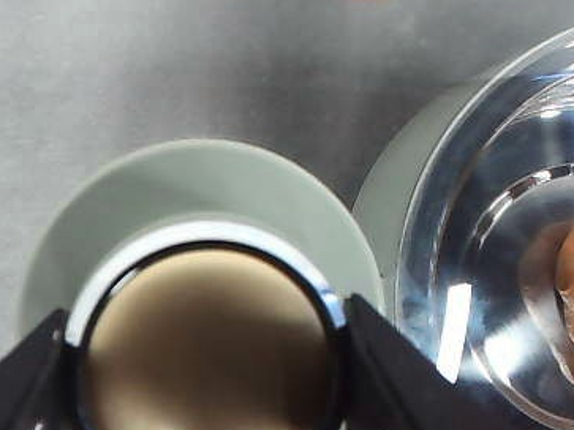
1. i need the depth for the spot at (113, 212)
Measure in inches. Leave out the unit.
4.9
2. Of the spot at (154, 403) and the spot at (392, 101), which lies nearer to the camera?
spot at (154, 403)
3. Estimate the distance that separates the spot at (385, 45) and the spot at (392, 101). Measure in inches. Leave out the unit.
1.4
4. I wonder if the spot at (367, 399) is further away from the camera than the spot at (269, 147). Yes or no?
No
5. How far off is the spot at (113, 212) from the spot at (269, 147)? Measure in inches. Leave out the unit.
12.1
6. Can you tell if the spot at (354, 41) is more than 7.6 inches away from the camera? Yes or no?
Yes
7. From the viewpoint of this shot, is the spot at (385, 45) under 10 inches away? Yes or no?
No
